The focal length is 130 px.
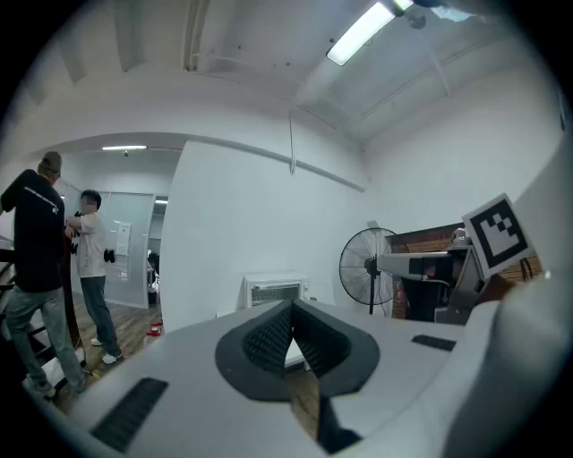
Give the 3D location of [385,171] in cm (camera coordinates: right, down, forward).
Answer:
(142.0, -86.0, 163.5)

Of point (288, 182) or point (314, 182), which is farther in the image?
point (314, 182)

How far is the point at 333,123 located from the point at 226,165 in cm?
176.8

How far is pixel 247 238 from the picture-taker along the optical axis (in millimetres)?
1023

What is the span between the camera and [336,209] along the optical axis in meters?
1.514

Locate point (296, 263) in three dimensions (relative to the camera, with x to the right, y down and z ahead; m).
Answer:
(0.077, 0.300, 1.179)

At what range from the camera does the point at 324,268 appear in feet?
4.285

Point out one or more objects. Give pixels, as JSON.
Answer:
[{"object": "toaster oven", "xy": [276, 291]}]

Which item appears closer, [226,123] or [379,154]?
[226,123]

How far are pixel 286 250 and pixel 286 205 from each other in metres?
0.408

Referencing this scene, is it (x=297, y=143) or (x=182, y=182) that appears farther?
(x=297, y=143)

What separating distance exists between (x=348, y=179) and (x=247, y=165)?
1.295m

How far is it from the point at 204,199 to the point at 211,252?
402mm

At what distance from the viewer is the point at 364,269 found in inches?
51.29

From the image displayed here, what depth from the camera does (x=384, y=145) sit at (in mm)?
1613

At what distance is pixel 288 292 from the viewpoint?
1.022m

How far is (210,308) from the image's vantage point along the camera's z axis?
31.71 inches

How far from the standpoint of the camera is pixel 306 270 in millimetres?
1212
